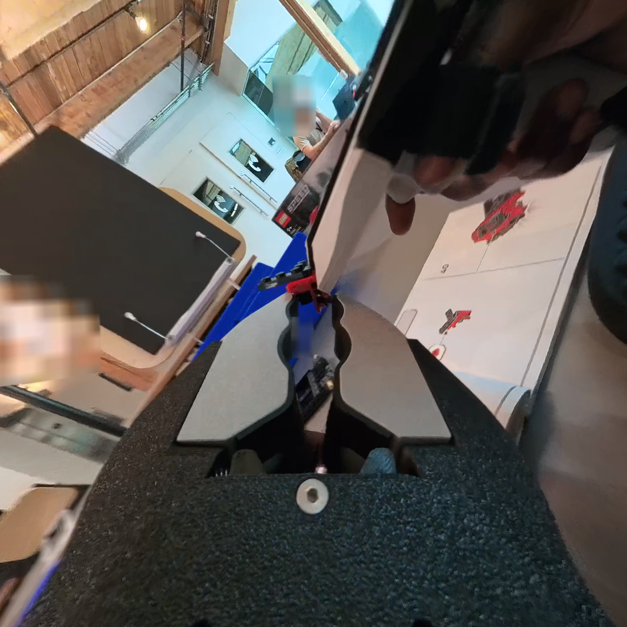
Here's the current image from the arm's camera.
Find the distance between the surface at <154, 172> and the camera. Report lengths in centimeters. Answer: 424.9 cm.
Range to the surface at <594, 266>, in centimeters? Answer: 13.9 cm.
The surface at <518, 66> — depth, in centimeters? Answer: 8.0 cm.
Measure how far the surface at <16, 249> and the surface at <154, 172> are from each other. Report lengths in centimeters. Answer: 480.8 cm.
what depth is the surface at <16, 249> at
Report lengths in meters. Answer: 0.468 m.
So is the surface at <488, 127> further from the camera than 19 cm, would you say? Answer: No.
